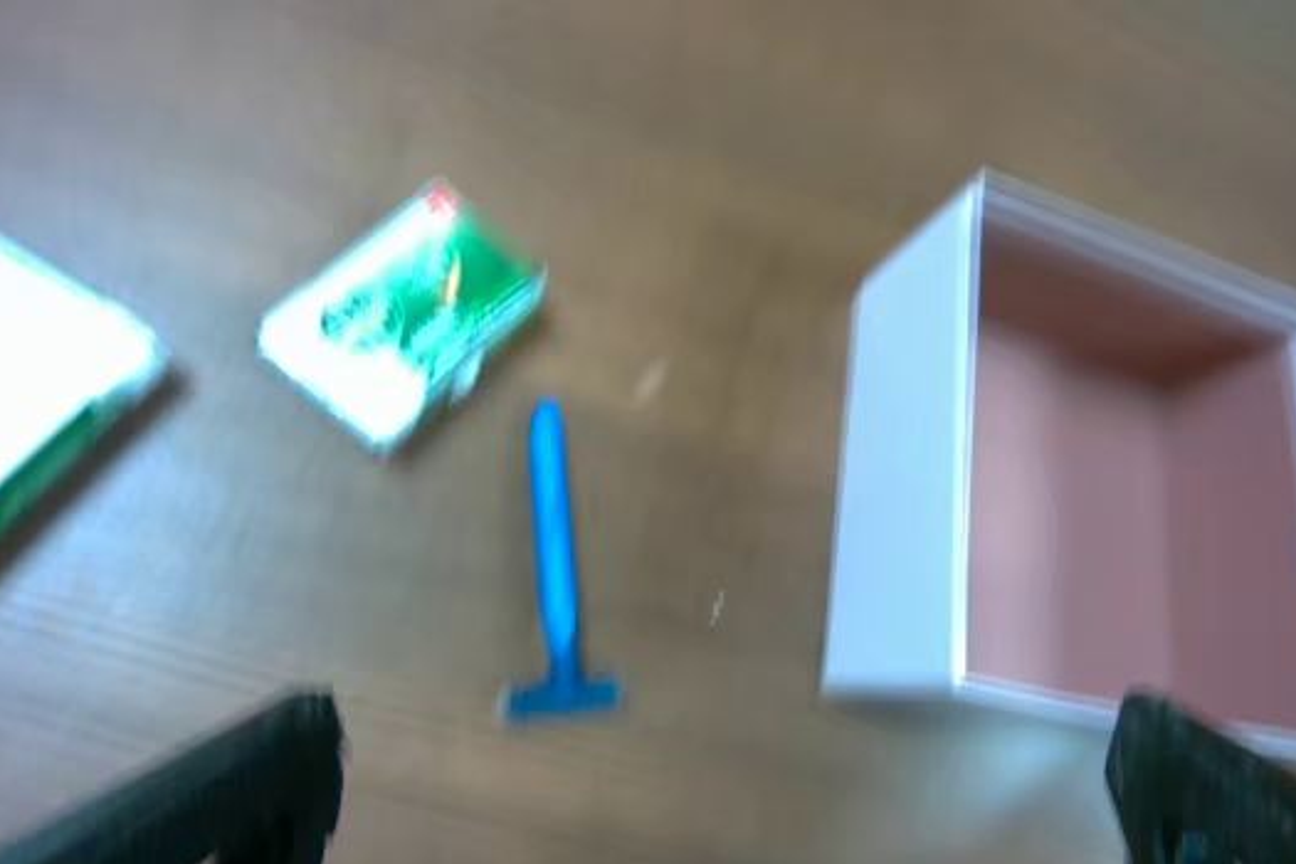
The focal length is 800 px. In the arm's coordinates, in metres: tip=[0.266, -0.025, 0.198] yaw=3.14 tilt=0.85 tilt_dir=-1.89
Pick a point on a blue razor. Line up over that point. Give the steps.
Blue razor: at (571, 692)
Going straight down, the gripper lands at: (521, 724)
Gap right in the picture ~ 0.015 m
Gap up in the picture ~ 0.011 m
Picture right, in the arm's axes = (cos(yaw), sin(yaw)) = (cos(3.14), sin(3.14)) = (-1.000, 0.002)
Picture up, in the arm's axes = (-sin(yaw), cos(yaw)) = (-0.002, -1.000)
Move = gap right * picture right + gap up * picture up = 0.015 * (-1.000, 0.002) + 0.011 * (-0.002, -1.000) = (-0.015, -0.011) m
Goal = tip + move = (0.266, -0.025) + (-0.015, -0.011) = (0.251, -0.036) m
Length of the move = sqrt((-0.015)**2 + (-0.011)**2) = 0.019 m
Lined up already (within 0.02 m)? 0.019 < 0.02, so yes
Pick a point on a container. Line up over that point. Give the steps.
Container: at (1092, 551)
Going straight down, the gripper lands at: (521, 724)
Gap right in the picture ~ 0.269 m
Gap up in the picture ~ 0.083 m
Picture right, in the arm's axes = (cos(yaw), sin(yaw)) = (cos(3.14), sin(3.14)) = (-1.000, 0.002)
Picture up, in the arm's axes = (-sin(yaw), cos(yaw)) = (-0.002, -1.000)
Move = gap right * picture right + gap up * picture up = 0.269 * (-1.000, 0.002) + 0.083 * (-0.002, -1.000) = (-0.269, -0.082) m
Goal = tip + move = (0.266, -0.025) + (-0.269, -0.082) = (-0.003, -0.107) m
Length of the move = sqrt((-0.269)**2 + (-0.082)**2) = 0.281 m
Lined up already (within 0.02 m)? 0.281 >= 0.02, so no
